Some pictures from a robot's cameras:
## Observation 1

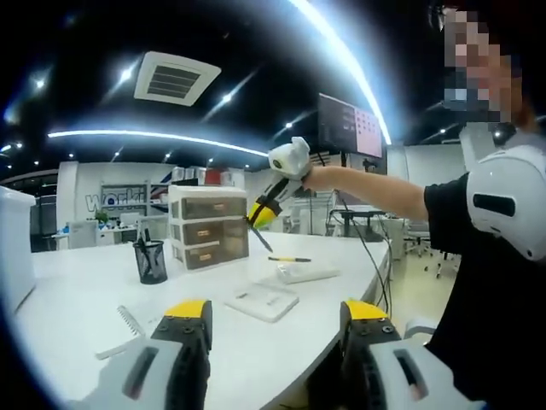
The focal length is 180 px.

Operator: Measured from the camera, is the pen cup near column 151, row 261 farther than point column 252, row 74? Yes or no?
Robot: no
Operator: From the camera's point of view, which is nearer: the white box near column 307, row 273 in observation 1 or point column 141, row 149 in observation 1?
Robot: white box near column 307, row 273 in observation 1
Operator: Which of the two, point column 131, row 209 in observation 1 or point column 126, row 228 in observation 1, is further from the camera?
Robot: point column 131, row 209 in observation 1
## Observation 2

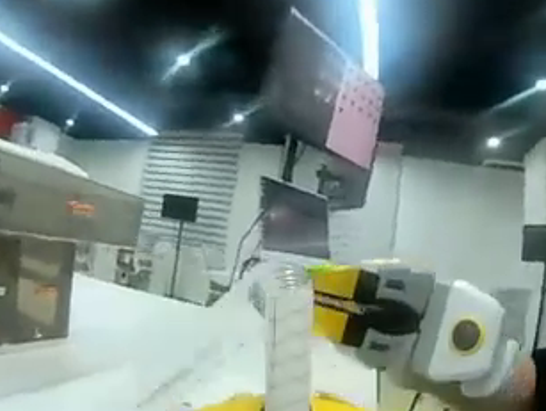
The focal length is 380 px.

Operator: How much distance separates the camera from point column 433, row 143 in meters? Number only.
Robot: 4.46
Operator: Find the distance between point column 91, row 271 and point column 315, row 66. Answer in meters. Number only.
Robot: 3.52
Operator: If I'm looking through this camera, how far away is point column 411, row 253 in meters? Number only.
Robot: 4.54
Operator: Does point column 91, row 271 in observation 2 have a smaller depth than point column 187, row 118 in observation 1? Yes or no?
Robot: no
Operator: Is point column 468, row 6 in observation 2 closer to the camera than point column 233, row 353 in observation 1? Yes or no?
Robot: no
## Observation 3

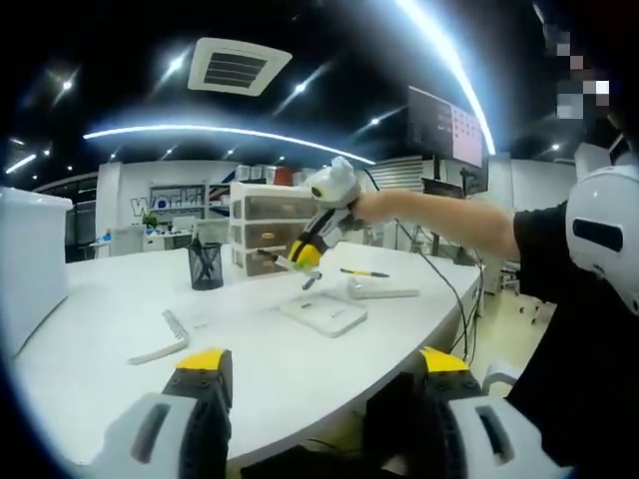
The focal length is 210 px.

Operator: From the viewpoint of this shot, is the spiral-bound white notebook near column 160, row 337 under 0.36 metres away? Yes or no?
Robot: yes
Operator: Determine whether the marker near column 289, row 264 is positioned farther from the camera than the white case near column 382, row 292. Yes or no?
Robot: no
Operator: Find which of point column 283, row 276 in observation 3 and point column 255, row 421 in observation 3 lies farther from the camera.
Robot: point column 283, row 276 in observation 3
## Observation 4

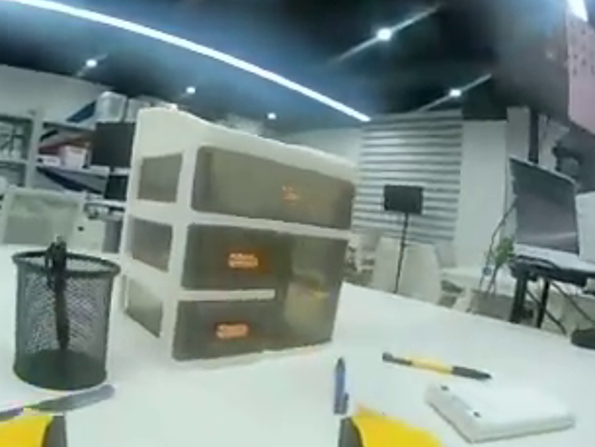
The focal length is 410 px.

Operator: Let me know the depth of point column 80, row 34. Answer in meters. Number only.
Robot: 3.70
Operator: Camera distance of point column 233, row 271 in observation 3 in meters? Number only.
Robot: 0.57
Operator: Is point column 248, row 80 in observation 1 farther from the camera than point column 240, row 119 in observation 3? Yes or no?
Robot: no
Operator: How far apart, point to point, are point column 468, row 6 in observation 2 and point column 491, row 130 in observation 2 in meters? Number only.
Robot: 2.04
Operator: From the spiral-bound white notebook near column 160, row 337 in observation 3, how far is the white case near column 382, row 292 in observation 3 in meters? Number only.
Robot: 0.38
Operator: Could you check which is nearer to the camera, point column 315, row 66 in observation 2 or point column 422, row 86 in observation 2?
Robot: point column 315, row 66 in observation 2
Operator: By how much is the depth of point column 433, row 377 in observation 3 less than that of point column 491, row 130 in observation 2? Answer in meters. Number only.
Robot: 3.73
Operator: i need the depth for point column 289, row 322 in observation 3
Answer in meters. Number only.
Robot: 0.30
